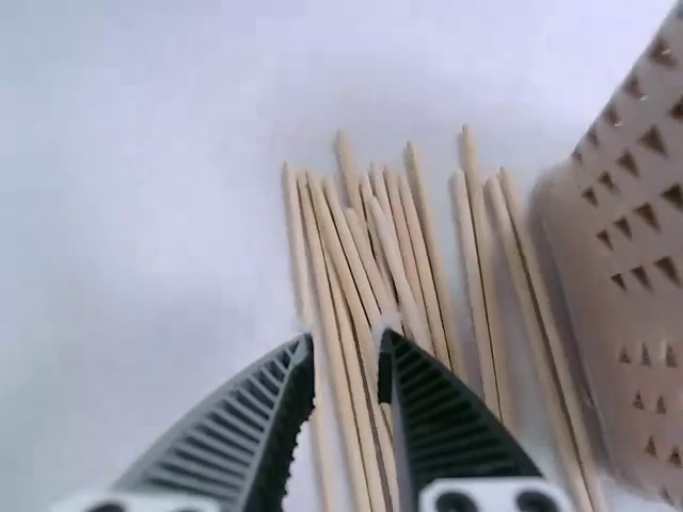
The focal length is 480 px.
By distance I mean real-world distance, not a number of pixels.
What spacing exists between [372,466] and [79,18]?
0.307 m

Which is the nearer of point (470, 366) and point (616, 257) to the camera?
point (616, 257)

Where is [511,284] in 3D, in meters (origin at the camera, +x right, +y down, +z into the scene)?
(0.076, 0.012, 0.216)

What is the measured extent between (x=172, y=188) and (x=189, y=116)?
4.2 centimetres

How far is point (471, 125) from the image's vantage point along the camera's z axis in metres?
0.239

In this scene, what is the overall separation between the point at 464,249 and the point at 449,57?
10.4cm

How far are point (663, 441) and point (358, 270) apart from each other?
0.433 ft

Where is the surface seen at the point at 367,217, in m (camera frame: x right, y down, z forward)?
(0.012, -0.019, 0.235)

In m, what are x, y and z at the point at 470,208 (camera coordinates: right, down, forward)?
(0.060, -0.023, 0.228)

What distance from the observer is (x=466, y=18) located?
0.840 ft

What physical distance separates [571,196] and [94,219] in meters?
0.233

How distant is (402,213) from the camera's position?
233mm

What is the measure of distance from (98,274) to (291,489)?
0.472 feet

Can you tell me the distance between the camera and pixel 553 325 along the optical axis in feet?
0.680

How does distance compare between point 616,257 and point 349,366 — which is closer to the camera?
point 616,257

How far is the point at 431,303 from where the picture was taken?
219mm

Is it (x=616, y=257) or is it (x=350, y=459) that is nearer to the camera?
(x=616, y=257)

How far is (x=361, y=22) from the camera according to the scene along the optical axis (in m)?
0.265

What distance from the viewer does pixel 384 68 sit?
25.5 cm

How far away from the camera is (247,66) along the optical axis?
0.881 ft

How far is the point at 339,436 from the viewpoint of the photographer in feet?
0.704
